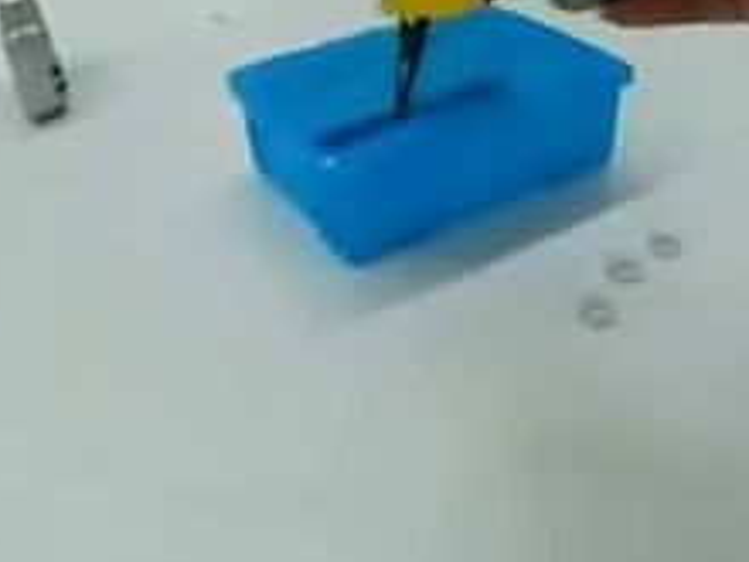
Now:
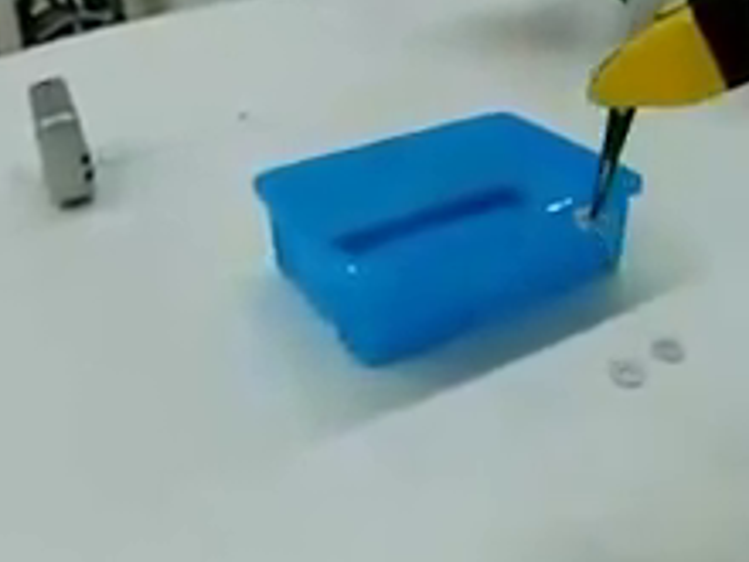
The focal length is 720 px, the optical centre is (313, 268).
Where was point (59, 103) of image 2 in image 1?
[27, 16]
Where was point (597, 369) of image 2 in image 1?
[590, 264]
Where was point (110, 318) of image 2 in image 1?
[84, 229]
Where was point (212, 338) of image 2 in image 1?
[189, 243]
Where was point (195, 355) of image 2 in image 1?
[172, 262]
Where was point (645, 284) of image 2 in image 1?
[637, 176]
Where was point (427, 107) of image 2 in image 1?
hidden
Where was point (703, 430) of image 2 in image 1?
[704, 329]
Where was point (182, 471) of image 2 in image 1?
[159, 382]
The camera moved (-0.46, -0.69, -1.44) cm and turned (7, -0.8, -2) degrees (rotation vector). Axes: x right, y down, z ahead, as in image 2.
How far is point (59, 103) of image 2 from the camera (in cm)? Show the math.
In image 1: (27, 16)
Lens distortion: too large to triangulate
Depth by eye: about 49.5 cm
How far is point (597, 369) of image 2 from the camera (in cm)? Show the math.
In image 1: (590, 264)
Lens distortion: too large to triangulate
Depth by eye: about 29.9 cm
